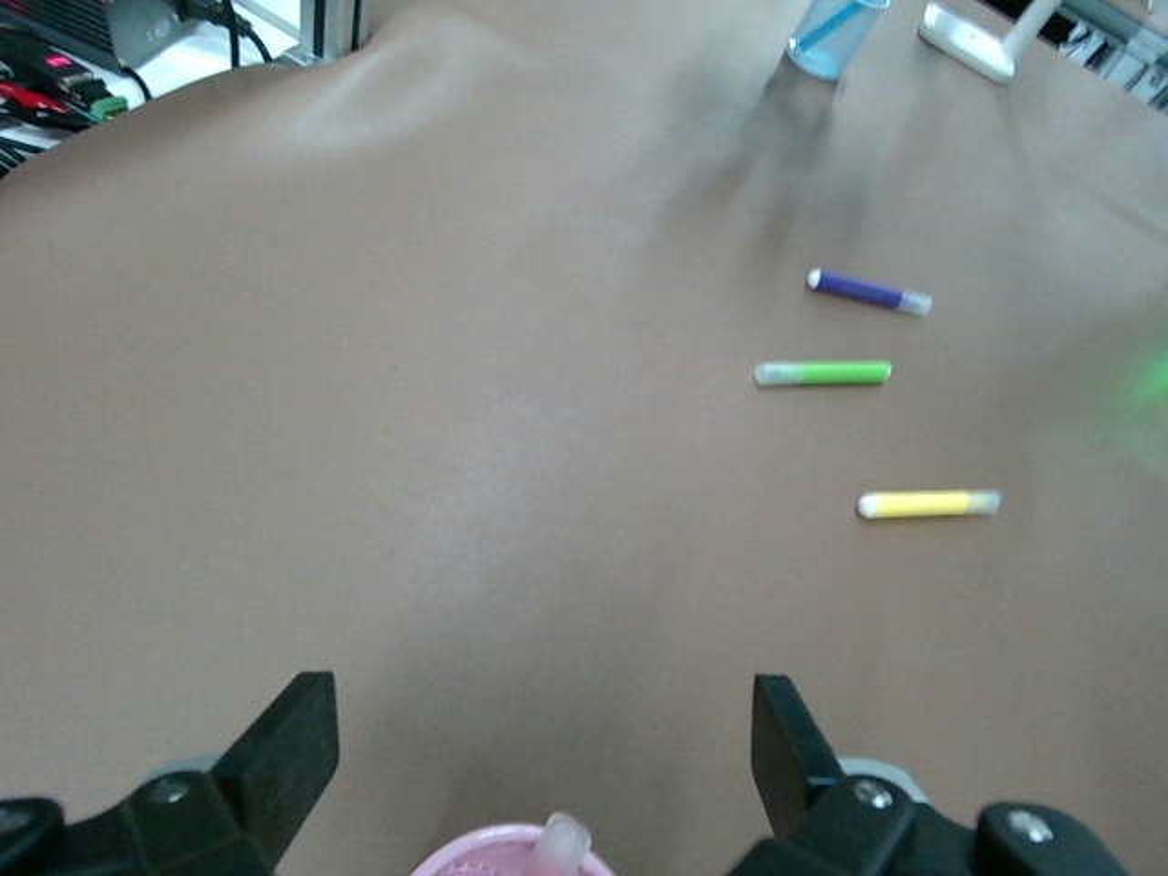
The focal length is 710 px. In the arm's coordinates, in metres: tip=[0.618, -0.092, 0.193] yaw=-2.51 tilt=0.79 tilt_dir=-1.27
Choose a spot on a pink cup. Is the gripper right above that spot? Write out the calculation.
Pink cup: at (497, 849)
Where the gripper would land: (436, 837)
Error right in the image ≈ 0.010 m
Error up in the image ≈ -0.015 m
Image right, in the arm's axes = (cos(yaw), sin(yaw)) = (cos(-2.51), sin(-2.51)) = (-0.807, -0.590)
Image up, in the arm's axes = (-sin(yaw), cos(yaw)) = (0.590, -0.807)
Move = error right * image right + error up * image up = 0.010 * (-0.807, -0.590) + (-0.015) * (0.590, -0.807) = (-0.017, 0.006) m
Goal = tip + move = (0.618, -0.092) + (-0.017, 0.006) = (0.601, -0.086) m
Length of the move = sqrt((-0.017)^2 + 0.006^2) = 0.018 m
Lined up (within 0.02 m)? 0.018 < 0.02, so yes
